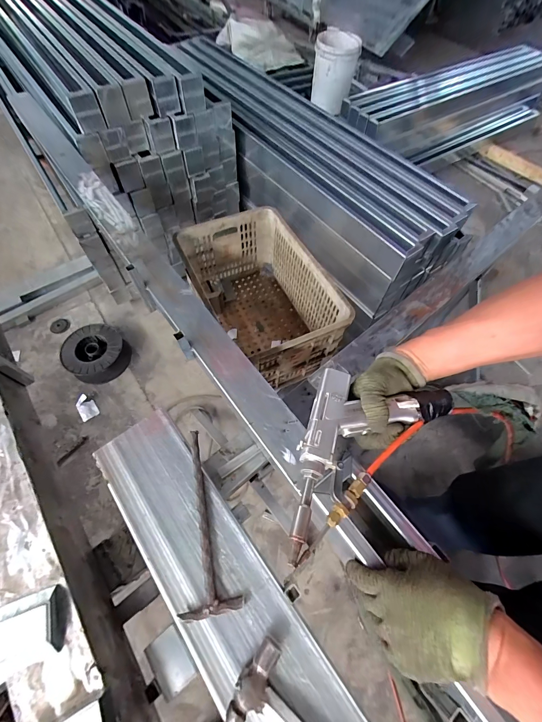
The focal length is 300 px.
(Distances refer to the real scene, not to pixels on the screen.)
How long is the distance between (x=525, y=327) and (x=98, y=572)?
2.360 ft

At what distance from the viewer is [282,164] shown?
1106 mm

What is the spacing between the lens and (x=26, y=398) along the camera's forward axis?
24.83 inches

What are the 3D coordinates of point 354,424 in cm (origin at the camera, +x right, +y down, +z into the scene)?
(10.8, 8.3, 38.7)

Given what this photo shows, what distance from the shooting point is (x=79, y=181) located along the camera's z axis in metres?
0.845

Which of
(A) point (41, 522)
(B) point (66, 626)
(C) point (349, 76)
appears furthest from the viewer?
(C) point (349, 76)

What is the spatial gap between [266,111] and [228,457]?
141.3cm

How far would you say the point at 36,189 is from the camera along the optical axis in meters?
1.882

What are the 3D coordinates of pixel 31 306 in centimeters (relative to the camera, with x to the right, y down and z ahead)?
(-116.7, -26.8, 145.5)

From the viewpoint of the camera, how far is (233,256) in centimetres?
109.7

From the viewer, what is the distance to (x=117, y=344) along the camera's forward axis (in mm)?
1328

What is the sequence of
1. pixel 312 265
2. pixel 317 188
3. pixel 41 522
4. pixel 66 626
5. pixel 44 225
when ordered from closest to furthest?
pixel 66 626 → pixel 41 522 → pixel 312 265 → pixel 317 188 → pixel 44 225

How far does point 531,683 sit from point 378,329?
626 mm

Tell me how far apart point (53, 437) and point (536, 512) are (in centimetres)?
151.0

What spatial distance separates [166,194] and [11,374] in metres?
0.908

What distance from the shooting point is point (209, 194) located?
50.49 inches

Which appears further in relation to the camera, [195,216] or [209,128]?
[195,216]

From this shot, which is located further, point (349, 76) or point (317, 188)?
point (349, 76)

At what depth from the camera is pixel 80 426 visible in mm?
1246

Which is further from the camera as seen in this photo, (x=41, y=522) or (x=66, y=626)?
(x=41, y=522)

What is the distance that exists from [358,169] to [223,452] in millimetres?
1052

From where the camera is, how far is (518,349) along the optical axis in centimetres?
36.7

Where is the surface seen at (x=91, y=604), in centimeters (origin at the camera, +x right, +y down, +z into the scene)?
(-26.5, 35.9, 44.0)
